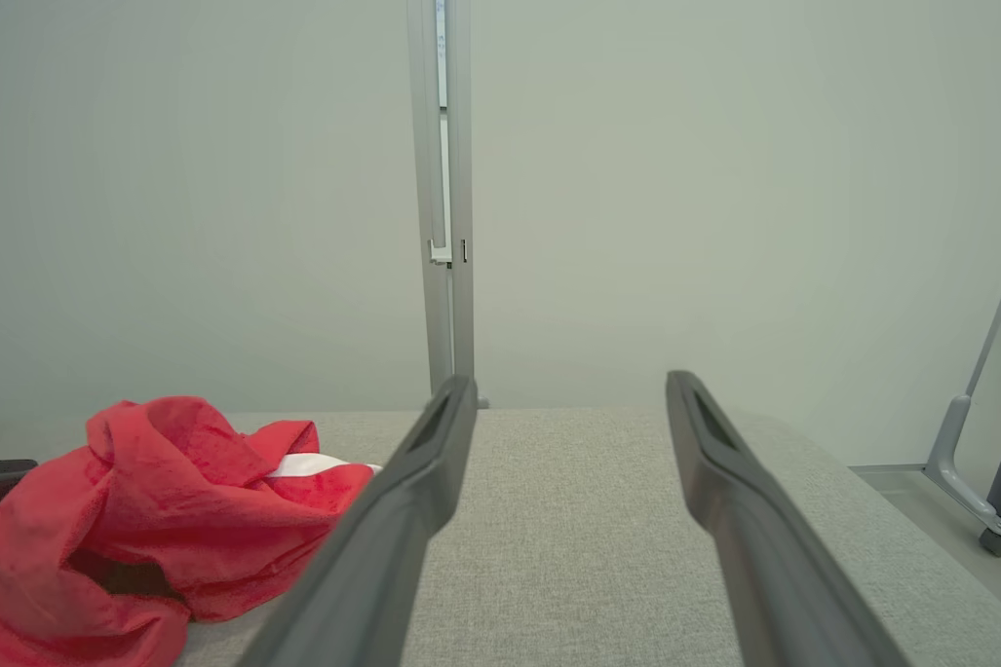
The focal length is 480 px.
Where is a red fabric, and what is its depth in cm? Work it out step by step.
Location: (158, 502)
Edges: (63, 456), (226, 618)
Size in the image = √((226 − 63)² + (618 − 456)²) = 230 px
Actual size ≈ 11.6 cm
Distance = focal length × actual size / size in the image = 480 × 11.6 / 230 = 24.2 cm
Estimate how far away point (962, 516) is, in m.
0.957
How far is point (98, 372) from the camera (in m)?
0.734
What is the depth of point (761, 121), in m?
0.722
